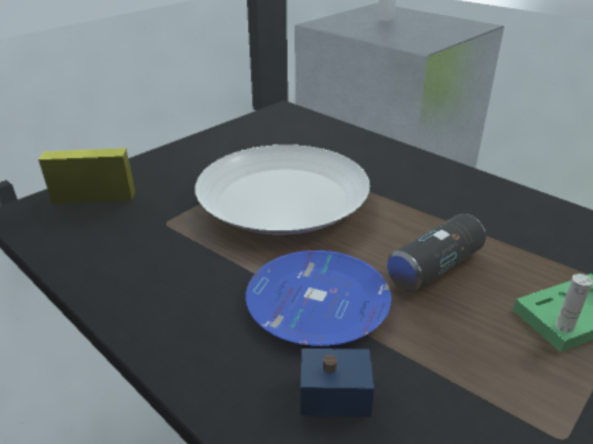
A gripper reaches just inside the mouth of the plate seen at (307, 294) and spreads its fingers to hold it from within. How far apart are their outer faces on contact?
16.3 cm
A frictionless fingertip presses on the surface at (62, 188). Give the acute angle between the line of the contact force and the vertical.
90°
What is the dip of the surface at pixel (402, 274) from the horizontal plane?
90°
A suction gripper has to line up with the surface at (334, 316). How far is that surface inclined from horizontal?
0°
